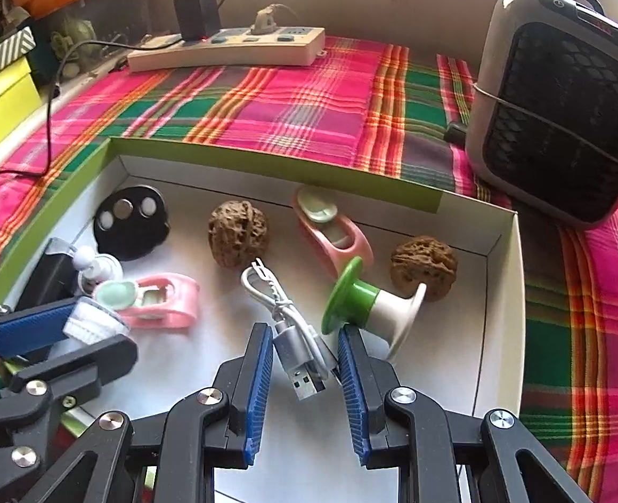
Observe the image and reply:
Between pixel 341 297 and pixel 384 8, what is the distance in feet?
1.450

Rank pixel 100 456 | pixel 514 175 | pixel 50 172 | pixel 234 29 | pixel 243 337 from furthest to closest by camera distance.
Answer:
pixel 234 29 → pixel 50 172 → pixel 514 175 → pixel 243 337 → pixel 100 456

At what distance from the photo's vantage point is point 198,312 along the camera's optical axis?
0.143 metres

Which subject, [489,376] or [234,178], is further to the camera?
[234,178]

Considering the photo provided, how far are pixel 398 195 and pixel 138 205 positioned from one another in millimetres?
131

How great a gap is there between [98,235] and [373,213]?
0.145m

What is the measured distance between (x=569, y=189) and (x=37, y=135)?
0.504 meters

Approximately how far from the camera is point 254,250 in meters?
0.144

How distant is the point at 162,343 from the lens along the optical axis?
0.439 feet

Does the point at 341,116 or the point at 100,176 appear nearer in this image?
the point at 100,176

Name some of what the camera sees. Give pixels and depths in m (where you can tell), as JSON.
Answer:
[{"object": "white USB cable", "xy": [289, 336]}, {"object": "black disc", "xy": [131, 222], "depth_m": 0.152}, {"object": "green-and-white spool", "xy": [368, 304], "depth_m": 0.113}]

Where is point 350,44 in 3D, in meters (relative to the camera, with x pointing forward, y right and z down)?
(0.350, 0.053, -0.258)

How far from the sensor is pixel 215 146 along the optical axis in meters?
0.159

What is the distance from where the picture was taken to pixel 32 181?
0.219 metres

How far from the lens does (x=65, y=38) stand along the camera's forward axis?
35.0cm

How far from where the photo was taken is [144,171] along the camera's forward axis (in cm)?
19.2

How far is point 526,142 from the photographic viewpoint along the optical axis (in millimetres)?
146

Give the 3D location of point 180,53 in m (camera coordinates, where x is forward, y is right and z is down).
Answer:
(0.318, -0.152, -0.237)
